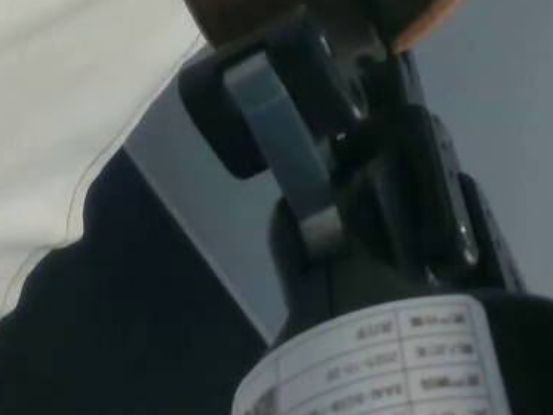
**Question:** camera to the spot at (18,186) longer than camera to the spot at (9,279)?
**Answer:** nope

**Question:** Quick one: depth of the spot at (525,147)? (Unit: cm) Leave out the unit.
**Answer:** 89.8

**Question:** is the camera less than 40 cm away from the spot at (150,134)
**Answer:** nope

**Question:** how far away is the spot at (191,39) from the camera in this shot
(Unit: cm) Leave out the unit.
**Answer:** 62.3

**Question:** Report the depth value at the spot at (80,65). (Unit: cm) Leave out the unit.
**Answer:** 55.8

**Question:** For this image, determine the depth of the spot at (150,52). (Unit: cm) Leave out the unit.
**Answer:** 60.0

